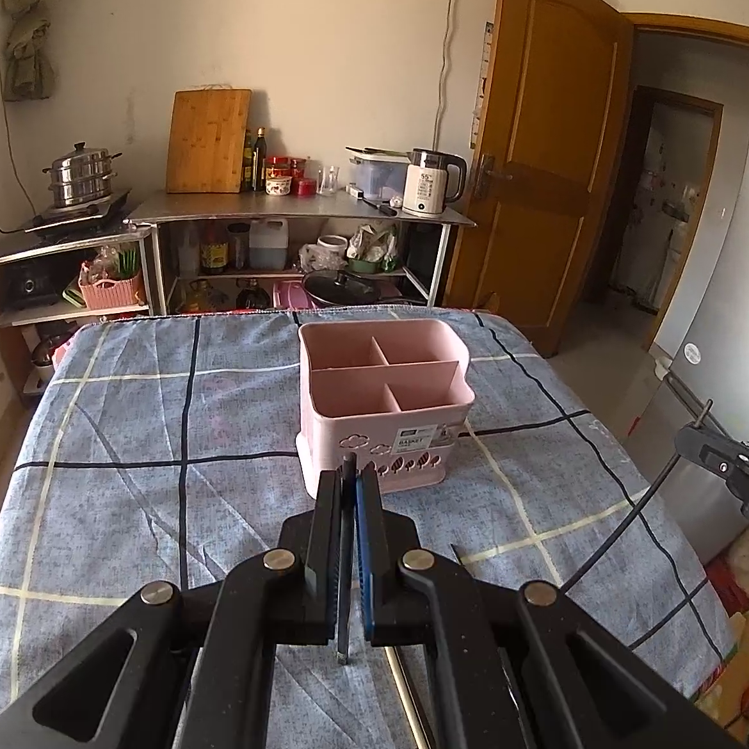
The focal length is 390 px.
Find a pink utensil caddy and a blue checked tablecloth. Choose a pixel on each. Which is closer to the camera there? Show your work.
Pink utensil caddy: at (385, 395), depth ≈ 35.8 cm
Blue checked tablecloth: at (113, 507), depth ≈ 31.7 cm
Depths: 31.7 < 35.8
Closer to the camera: blue checked tablecloth
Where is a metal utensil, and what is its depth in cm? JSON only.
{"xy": [406, 701], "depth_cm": 21.9}
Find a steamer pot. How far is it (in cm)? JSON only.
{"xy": [79, 178], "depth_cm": 97.0}
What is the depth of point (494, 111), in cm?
114.5
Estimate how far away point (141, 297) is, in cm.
118.5
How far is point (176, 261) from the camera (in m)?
1.411
